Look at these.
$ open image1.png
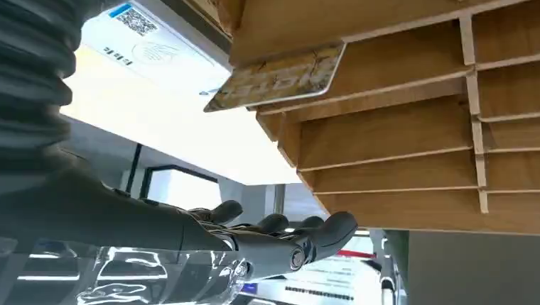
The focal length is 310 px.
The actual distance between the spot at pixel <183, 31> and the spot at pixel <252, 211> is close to 1524 millimeters.
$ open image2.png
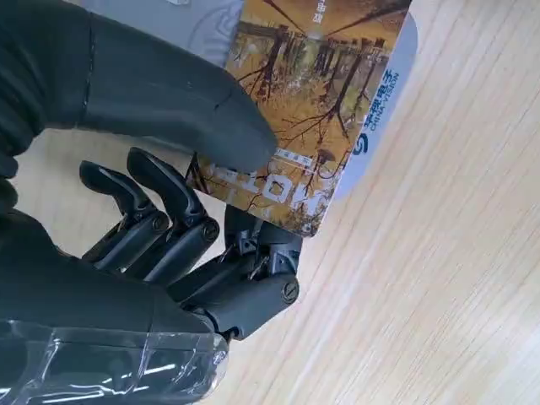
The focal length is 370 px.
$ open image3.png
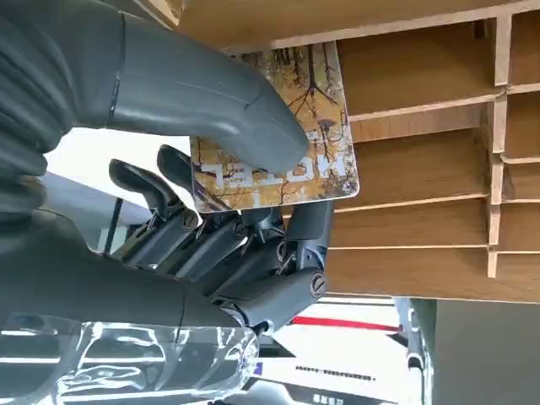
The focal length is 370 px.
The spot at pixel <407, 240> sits 184 millimeters from the camera.
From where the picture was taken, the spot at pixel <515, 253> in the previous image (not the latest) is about 225 millimeters away.
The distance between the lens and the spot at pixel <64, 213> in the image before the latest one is 187 millimeters.
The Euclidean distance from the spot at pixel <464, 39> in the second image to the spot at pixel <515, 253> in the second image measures 135 millimeters.
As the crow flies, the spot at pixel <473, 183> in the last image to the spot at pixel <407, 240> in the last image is 48 millimeters.
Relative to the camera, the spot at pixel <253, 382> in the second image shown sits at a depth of 228 millimeters.
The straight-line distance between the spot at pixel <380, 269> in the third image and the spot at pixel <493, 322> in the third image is 138 millimeters.
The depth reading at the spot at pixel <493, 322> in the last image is 275 millimeters.
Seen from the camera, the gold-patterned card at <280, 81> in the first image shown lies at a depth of 117 millimeters.
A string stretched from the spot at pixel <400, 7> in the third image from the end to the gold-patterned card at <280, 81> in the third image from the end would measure 51 millimeters.
